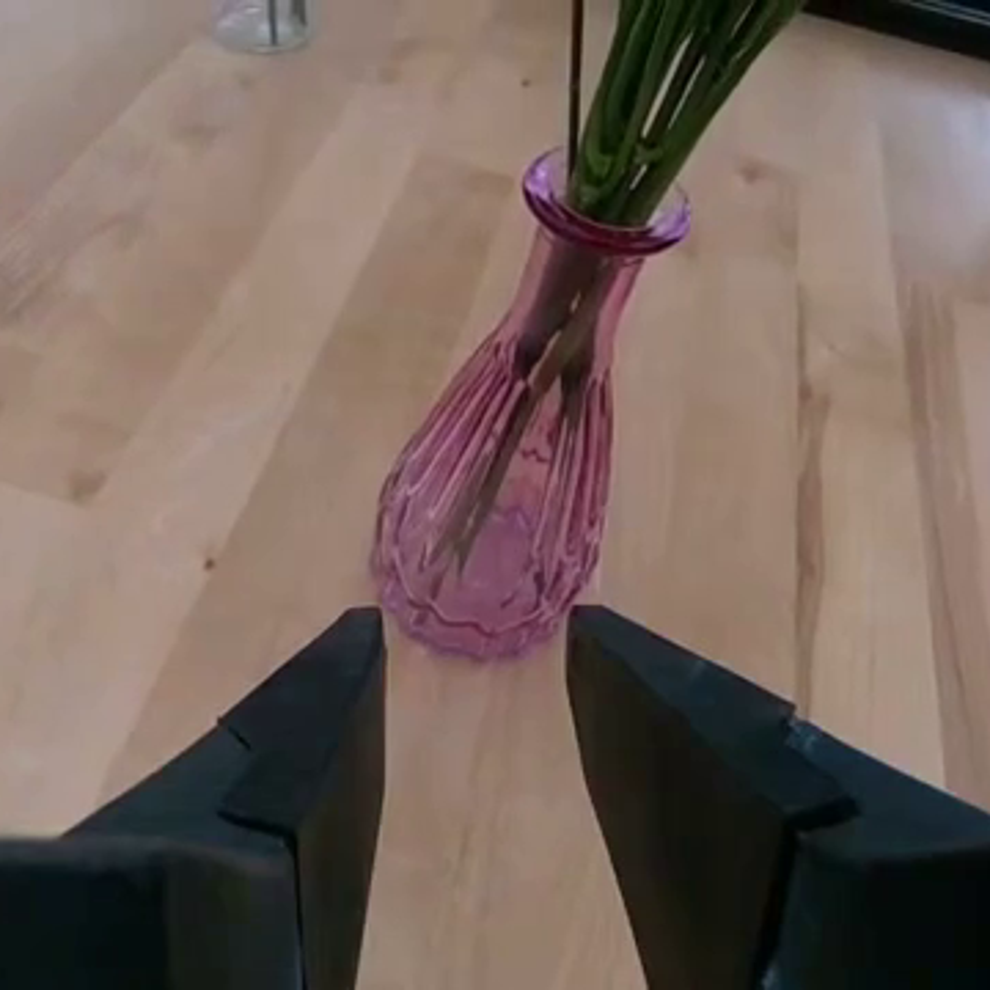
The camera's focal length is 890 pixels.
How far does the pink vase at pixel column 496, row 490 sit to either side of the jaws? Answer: 1.7 cm right
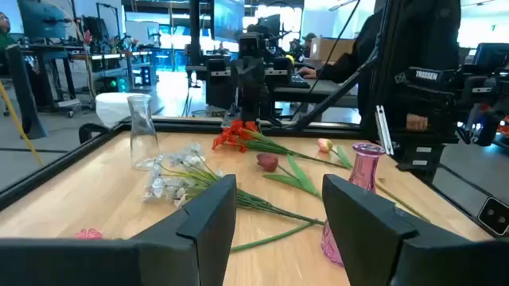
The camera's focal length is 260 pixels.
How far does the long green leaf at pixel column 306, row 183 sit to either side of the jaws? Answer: 8.7 cm right
